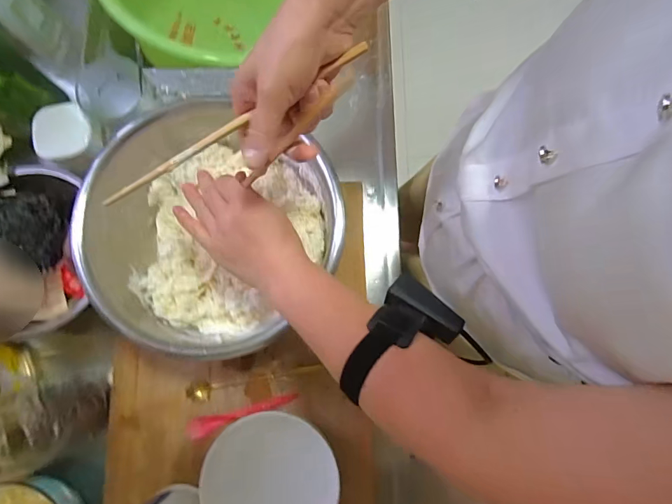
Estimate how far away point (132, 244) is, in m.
0.425
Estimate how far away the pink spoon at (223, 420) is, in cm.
49.8
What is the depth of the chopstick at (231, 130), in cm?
32.8
